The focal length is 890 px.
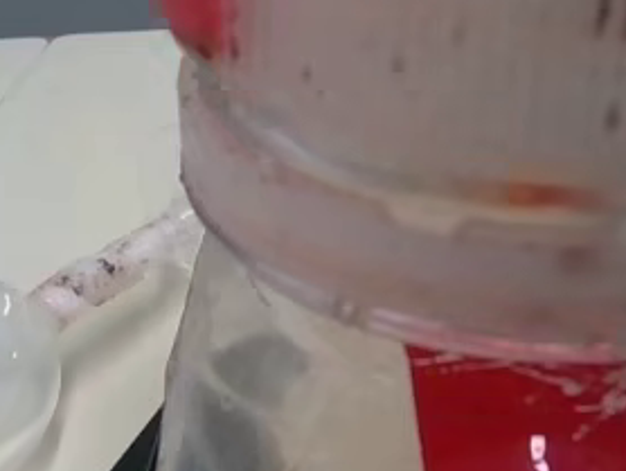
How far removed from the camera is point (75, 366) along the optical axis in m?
0.307

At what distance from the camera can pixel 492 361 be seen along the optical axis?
0.199ft

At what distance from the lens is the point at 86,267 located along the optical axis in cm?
28.1

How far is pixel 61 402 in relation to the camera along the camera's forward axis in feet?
0.967
